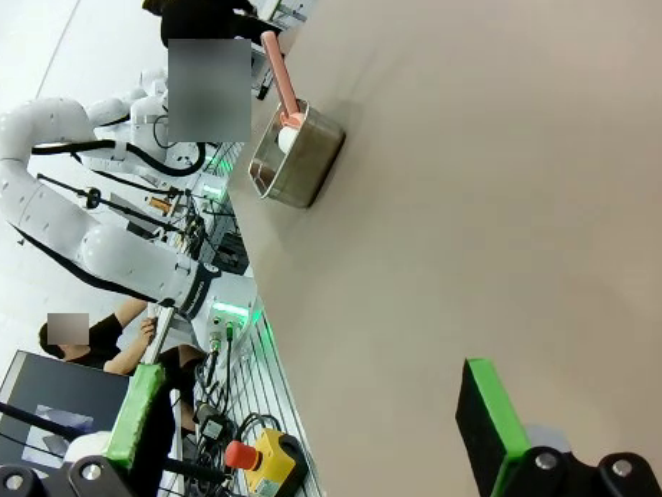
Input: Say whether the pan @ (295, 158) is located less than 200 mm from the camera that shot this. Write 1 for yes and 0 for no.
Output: 0
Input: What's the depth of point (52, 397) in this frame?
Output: 1197 mm
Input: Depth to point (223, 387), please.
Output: 1140 mm
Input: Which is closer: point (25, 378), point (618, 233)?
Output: point (618, 233)
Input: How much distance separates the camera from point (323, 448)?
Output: 382 mm
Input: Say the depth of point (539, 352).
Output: 241 mm
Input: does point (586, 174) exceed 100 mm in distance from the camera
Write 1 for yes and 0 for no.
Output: 1
